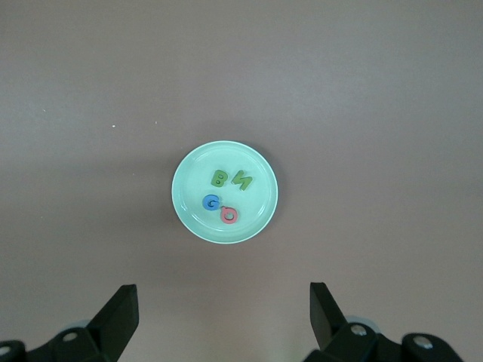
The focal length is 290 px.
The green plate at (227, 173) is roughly 20 cm across.
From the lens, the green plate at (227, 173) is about 56 cm away.
